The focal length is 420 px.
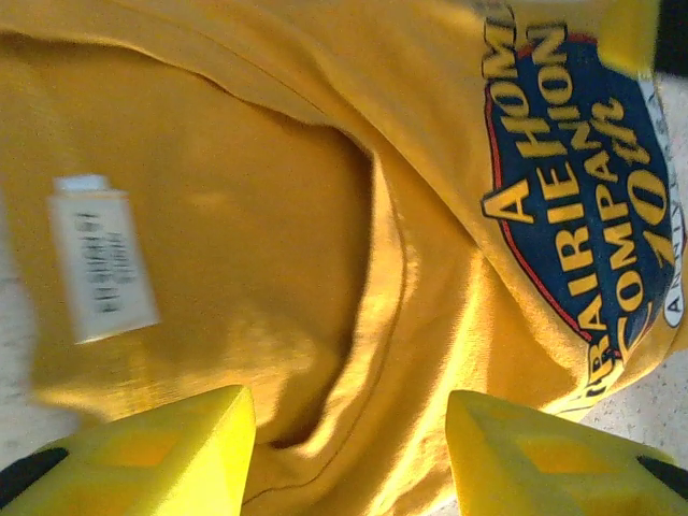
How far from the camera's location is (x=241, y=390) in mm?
86

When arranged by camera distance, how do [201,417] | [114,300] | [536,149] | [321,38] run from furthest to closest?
[536,149]
[321,38]
[114,300]
[201,417]

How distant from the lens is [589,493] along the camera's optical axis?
2.23 inches

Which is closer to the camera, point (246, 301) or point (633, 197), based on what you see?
point (246, 301)

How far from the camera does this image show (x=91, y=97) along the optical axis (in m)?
0.12

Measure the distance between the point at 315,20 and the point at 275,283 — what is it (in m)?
0.10

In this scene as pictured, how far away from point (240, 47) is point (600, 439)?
0.14 m

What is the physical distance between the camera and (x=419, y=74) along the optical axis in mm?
160

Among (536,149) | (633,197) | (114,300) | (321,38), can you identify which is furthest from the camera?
(633,197)

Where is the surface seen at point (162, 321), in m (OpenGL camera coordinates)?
(-0.048, -0.017, -0.110)

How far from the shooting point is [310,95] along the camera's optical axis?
0.468 ft

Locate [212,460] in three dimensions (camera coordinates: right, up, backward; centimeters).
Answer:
(-2.2, -3.4, -6.9)

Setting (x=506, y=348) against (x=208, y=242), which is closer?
(x=208, y=242)

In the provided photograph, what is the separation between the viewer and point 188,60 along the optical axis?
0.12m

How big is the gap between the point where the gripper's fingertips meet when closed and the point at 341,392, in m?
0.04

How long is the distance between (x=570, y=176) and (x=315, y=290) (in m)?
0.12

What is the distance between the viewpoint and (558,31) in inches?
7.86

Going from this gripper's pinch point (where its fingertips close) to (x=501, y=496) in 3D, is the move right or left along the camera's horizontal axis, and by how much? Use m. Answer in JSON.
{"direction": "right", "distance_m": 0.022}

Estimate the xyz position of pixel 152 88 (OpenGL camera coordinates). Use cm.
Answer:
(-5.8, 5.1, -12.5)

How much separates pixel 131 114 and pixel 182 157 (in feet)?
0.06

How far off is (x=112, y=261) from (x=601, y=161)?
0.665ft

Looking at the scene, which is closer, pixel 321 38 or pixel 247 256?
pixel 247 256

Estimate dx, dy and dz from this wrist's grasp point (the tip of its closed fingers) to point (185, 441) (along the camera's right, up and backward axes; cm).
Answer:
(-2.7, 0.5, 2.6)

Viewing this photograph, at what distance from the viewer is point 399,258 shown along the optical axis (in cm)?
14.6

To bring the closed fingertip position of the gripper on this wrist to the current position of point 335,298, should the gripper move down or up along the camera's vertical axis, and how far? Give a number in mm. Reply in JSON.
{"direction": "up", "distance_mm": 21}

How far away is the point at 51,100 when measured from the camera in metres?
0.12

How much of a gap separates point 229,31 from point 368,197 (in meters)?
0.07
